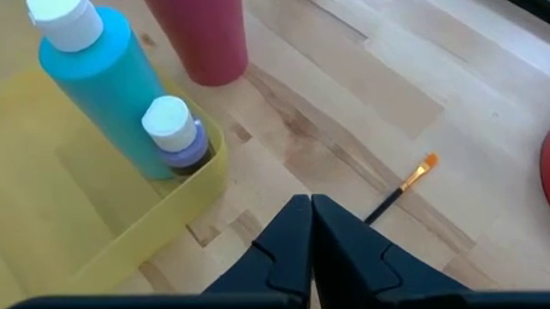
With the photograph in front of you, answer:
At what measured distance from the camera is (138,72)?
0.699 feet

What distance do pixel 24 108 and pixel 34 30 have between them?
2.84 inches

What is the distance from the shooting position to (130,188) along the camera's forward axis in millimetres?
315

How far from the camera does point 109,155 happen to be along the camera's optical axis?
1.082 feet

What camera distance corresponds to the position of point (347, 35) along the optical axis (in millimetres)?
365

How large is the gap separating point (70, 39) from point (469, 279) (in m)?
0.28

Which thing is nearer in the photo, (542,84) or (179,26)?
(179,26)

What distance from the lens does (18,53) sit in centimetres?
36.6

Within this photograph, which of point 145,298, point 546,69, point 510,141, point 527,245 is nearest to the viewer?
point 145,298

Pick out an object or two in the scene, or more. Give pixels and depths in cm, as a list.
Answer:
- smaller bottle [176, 135]: 22.1 cm
- light blue bottle [108, 66]: 19.4 cm

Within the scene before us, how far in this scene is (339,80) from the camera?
344mm

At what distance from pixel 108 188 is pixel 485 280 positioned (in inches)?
11.27

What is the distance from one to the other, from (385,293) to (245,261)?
0.02 m

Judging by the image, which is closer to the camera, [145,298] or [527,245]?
[145,298]

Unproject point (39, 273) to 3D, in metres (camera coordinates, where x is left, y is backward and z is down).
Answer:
(0.173, -0.292, 0.087)

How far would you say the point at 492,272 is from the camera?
0.874 ft

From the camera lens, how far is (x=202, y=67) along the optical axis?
326 mm

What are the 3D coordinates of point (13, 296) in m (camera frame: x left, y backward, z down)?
(0.188, -0.285, 0.102)
